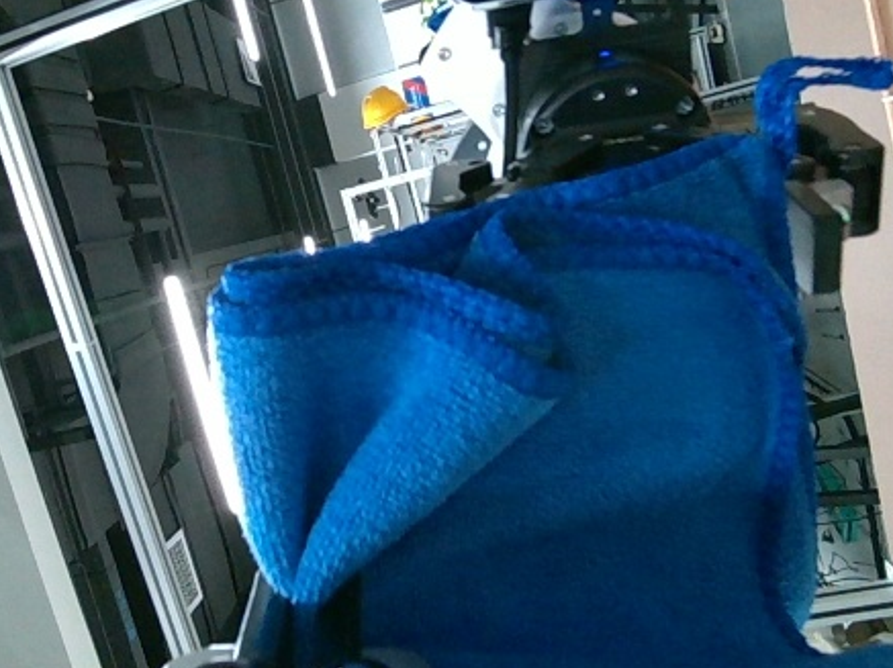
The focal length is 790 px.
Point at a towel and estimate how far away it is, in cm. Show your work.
Position in the image: (560, 485)
Edge pixels: (243, 523), (808, 430)
Size in the image = sqrt((808 - 243)^2 + (523 - 430)^2) = 573 px
Real size: about 10.4 cm
Depth = focal length * real size / size in the image = 790 * 10.4 / 573 = 14.3 cm
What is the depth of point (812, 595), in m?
0.147
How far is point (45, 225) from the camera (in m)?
1.212
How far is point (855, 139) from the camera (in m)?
0.204
